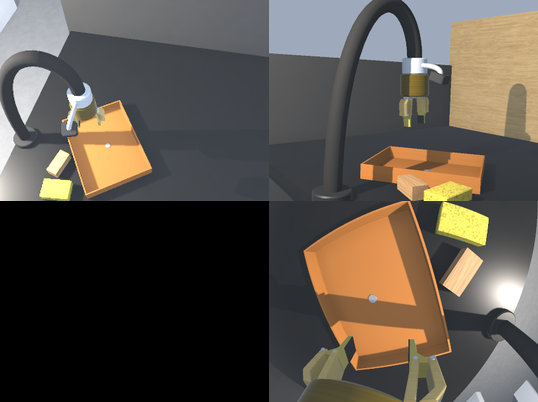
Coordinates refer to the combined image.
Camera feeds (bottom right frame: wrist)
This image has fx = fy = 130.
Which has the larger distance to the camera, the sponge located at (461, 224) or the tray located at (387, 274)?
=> tray
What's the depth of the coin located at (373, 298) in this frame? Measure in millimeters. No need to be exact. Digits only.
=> 278
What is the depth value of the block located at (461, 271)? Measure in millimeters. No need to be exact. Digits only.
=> 221
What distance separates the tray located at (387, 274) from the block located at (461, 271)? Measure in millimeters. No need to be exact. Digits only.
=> 145
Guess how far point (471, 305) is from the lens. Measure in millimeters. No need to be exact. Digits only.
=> 272
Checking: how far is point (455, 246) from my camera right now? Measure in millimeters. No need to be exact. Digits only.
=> 241
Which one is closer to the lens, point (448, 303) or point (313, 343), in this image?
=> point (448, 303)
